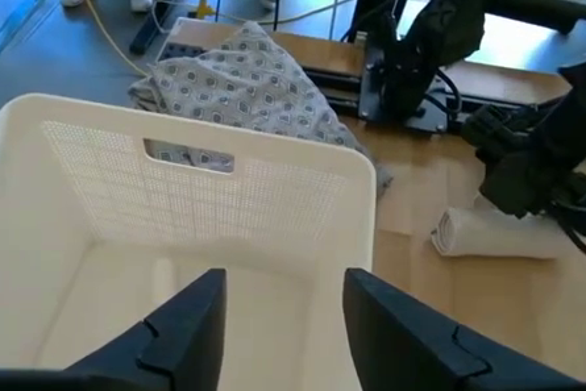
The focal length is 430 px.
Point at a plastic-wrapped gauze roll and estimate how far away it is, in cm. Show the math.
Pixel: (477, 232)
Endpoints: (499, 256), (500, 212)
Size in the image = √((500 − 499)² + (256 − 212)²) = 44 px
Actual size ≈ 5.1 cm
Depth = focal length × actual size ÷ size in the image = 430 × 5.1 ÷ 44 = 49.8 cm
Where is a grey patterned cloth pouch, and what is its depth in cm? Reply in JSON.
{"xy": [240, 87], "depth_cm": 59.8}
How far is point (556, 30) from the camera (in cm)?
74.0
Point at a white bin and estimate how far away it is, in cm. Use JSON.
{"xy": [67, 224], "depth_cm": 45.3}
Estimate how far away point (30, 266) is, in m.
0.405
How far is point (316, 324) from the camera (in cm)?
42.8
